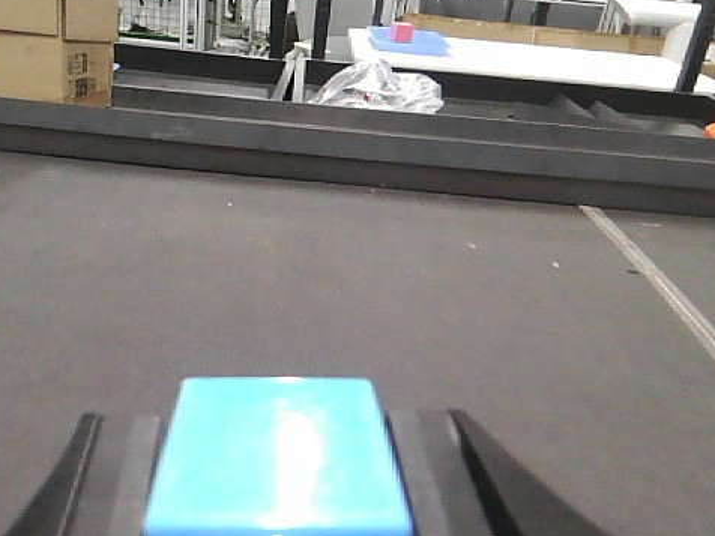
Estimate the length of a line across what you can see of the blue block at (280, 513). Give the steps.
Real span ≈ 3.1 cm
Endpoints: (146, 513), (410, 513)
Span in pixels = 410 − 146 = 264 px
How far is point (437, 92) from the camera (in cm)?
164.2
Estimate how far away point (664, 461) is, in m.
0.558
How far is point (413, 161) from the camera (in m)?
0.995
